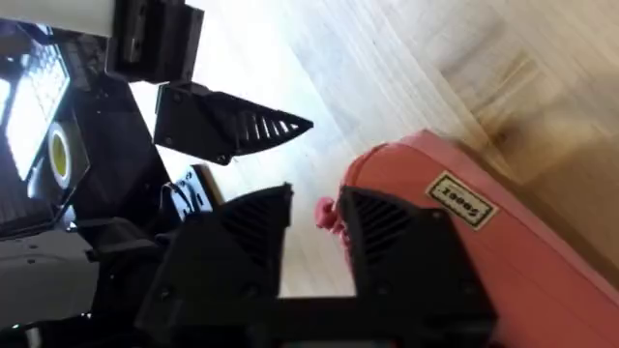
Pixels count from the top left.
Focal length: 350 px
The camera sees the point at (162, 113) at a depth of 22.8 cm.
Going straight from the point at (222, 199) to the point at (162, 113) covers 20.6 cm.
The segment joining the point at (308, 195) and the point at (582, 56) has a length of 22.8 cm.
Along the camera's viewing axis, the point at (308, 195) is 33.8 cm out.
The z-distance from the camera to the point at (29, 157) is 73.5 cm.
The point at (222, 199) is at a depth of 42.0 cm.
